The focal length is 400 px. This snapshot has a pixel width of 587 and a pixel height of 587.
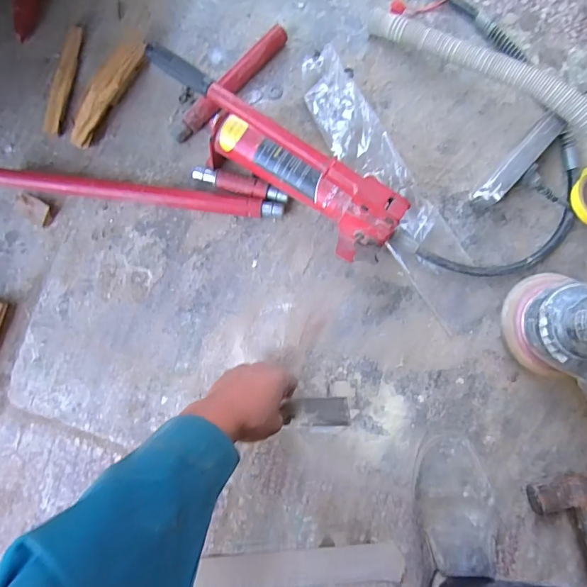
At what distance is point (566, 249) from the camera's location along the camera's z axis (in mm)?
610

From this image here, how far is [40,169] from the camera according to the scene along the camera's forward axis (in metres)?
0.648

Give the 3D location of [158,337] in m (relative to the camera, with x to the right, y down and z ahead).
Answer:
(-0.204, 0.067, 0.610)

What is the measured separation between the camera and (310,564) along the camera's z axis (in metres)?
0.568

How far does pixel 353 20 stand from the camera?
66.9cm

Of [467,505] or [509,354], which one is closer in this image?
[467,505]

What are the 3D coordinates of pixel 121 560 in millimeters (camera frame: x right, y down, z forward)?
(-116, 179, 271)

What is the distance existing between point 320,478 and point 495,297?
1.200ft

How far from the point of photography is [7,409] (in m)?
0.613

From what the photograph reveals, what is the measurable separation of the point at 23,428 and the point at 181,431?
1.233 ft

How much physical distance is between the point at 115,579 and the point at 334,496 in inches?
14.74

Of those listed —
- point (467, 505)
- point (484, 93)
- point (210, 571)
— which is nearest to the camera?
point (467, 505)

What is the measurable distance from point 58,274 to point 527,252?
2.360ft

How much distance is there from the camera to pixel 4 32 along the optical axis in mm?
685

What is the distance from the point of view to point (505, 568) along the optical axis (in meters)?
0.558

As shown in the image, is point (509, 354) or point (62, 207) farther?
point (62, 207)

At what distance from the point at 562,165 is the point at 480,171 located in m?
0.123

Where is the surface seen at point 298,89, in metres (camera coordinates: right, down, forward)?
(0.009, -0.326, 0.646)

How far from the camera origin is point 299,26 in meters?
0.666

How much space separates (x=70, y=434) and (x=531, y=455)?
2.197ft

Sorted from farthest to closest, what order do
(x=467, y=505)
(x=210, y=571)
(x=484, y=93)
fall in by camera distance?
(x=484, y=93)
(x=210, y=571)
(x=467, y=505)

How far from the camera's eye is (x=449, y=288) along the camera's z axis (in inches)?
23.80
